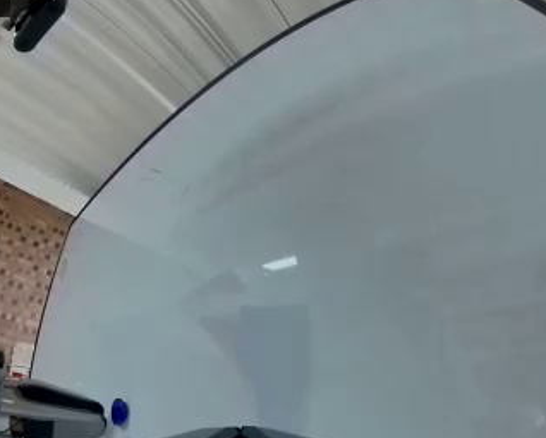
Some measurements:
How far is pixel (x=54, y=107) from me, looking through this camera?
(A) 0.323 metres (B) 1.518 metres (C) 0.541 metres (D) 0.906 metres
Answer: (B)
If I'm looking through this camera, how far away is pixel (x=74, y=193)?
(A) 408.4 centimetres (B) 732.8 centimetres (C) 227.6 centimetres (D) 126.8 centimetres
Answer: (C)
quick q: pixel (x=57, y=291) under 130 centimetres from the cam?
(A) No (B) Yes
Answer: (B)
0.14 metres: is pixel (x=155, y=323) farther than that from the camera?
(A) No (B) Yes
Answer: (B)
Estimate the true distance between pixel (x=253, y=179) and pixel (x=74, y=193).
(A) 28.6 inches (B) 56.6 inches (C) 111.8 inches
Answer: (C)
